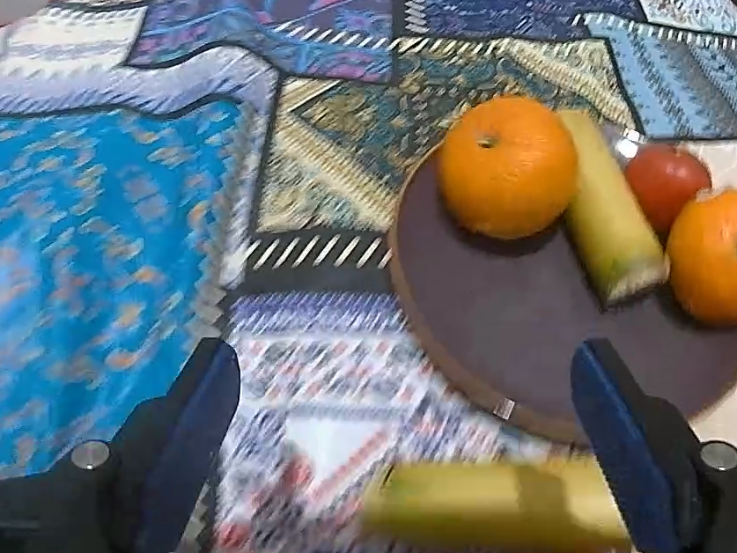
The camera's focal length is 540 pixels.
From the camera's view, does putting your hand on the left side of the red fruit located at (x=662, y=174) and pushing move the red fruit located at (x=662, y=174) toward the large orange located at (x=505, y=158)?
No.
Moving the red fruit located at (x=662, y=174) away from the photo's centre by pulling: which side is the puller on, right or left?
Right.
